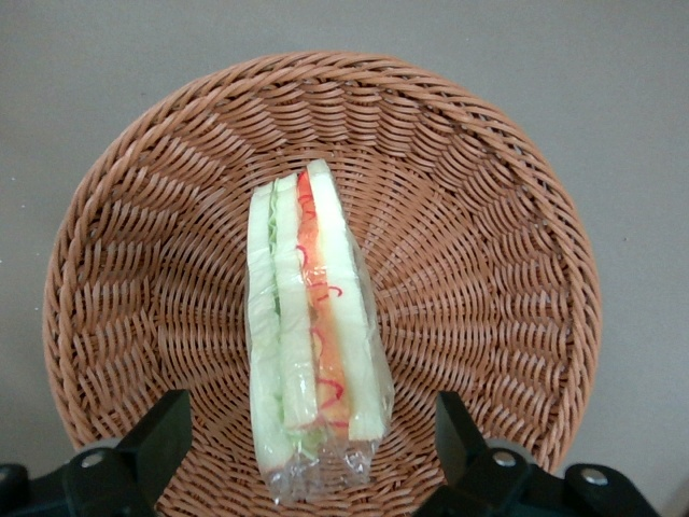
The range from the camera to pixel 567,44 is 26cm.
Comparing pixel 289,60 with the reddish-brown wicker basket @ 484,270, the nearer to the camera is pixel 289,60.
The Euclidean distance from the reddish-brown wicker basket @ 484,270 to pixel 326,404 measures 15cm.
